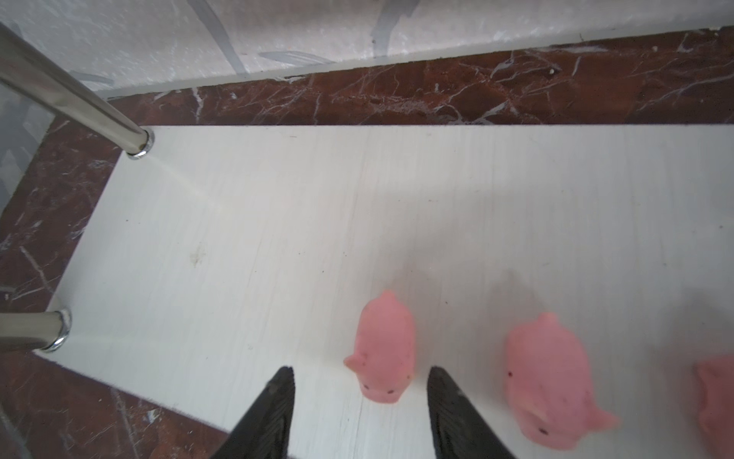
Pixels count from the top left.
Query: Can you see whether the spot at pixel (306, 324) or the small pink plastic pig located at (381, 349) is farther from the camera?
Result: The spot at pixel (306, 324)
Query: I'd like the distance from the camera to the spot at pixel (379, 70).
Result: 29.3 centimetres
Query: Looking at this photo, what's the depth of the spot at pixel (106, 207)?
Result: 23.3 centimetres
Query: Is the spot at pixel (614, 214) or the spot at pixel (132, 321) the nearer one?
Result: The spot at pixel (614, 214)
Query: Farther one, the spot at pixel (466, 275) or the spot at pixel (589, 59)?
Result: The spot at pixel (589, 59)
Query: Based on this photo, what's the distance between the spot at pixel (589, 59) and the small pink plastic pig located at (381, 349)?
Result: 30.6 centimetres
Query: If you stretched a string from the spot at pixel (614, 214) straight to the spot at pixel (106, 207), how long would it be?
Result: 37.5 centimetres
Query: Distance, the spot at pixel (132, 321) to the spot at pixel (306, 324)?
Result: 13.7 centimetres
